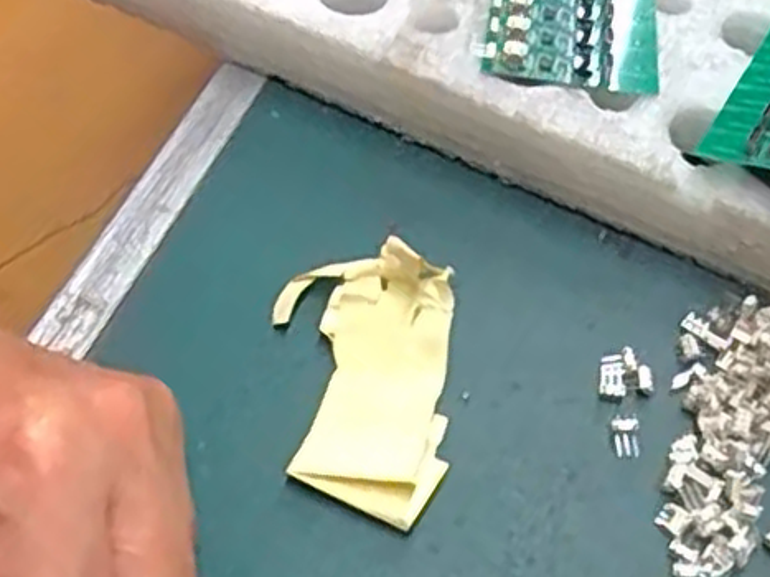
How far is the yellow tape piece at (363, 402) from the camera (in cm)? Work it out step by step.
Opposite edges: (393, 236), (378, 521)
Physical span ≈ 8.3 cm
Apparent span = √((393 − 378)² + (521 − 236)²) = 285 px
Focal length ≈ 990 px
Distance = focal length × physical span / apparent span = 990 × 8.3 / 285 = 28.8 cm
